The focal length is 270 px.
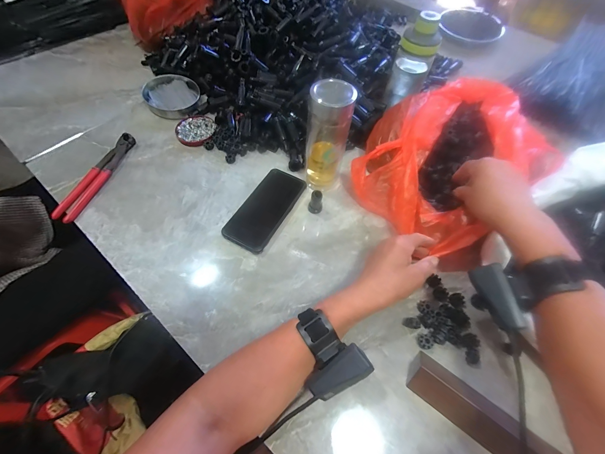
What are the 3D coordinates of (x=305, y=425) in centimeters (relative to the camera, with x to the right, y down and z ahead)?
(0.4, 23.7, 31.8)

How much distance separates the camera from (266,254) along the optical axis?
16.80 inches

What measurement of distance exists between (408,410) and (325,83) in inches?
17.12

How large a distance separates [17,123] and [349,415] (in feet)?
2.72

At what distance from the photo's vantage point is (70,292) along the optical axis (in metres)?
0.58

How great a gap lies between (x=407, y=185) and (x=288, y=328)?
0.28m

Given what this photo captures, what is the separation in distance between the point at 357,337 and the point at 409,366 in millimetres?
75

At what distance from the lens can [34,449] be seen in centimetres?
86.7

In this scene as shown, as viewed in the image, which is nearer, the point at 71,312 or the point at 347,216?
the point at 347,216

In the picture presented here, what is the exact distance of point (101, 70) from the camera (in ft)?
2.18

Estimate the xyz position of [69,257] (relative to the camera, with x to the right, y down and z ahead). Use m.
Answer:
(-0.492, 0.065, 0.562)

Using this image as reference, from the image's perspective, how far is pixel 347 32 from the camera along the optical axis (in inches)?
22.88

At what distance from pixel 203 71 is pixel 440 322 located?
690 mm

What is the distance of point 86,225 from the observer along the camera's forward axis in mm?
442

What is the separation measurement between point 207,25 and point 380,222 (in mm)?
614

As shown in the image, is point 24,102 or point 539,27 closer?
point 24,102

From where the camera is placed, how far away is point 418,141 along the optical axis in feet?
1.37

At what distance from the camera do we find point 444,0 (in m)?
1.35

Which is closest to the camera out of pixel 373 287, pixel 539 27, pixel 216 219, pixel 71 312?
pixel 373 287

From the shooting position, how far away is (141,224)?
1.485 feet

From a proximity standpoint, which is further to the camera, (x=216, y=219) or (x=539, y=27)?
(x=539, y=27)

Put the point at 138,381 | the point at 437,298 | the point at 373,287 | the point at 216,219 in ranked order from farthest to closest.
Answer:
the point at 138,381 > the point at 216,219 > the point at 437,298 > the point at 373,287

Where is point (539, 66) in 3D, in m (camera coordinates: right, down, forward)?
(0.619, -0.419, 0.696)
